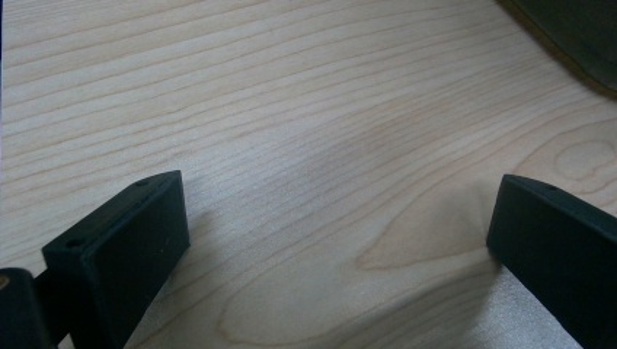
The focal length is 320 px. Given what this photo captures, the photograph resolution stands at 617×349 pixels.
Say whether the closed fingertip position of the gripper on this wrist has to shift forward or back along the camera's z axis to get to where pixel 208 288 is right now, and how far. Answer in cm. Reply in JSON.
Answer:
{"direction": "back", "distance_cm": 1.9}

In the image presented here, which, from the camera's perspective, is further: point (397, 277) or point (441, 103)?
point (441, 103)

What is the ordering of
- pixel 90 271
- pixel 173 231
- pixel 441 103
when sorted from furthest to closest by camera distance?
pixel 441 103
pixel 173 231
pixel 90 271

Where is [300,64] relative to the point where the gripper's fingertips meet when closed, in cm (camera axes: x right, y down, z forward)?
(-1.3, -5.3, 1.7)

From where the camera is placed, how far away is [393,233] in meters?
0.102

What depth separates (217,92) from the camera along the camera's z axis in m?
0.125

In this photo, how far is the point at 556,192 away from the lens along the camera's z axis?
2.86 inches

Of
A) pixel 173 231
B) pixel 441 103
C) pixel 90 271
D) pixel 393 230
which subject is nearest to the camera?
pixel 90 271

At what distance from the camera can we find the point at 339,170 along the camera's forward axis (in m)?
0.111

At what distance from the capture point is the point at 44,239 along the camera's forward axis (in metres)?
0.100

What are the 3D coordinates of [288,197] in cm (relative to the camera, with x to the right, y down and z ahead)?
(-0.7, 0.7, 10.7)

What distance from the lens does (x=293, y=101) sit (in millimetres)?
123

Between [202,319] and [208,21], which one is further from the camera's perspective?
[208,21]

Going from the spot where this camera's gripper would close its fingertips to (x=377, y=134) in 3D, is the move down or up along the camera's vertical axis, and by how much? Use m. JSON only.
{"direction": "up", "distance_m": 0.022}

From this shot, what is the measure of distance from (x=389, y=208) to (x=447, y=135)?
3.8cm

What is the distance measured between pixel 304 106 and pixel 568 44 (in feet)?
0.384

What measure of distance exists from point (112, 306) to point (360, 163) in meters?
0.082

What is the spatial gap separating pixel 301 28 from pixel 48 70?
0.107 metres

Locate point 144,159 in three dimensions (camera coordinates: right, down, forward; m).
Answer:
(-0.059, -0.006, 0.112)

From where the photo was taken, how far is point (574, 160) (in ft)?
0.370

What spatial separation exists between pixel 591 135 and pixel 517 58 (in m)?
0.042

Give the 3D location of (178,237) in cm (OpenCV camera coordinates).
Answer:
(-3.4, 1.7, 8.3)

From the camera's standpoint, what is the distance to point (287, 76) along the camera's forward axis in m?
0.129

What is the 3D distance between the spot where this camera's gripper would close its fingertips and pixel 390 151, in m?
0.026

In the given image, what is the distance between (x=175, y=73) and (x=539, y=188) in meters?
0.130

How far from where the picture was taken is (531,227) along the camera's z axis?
73 millimetres
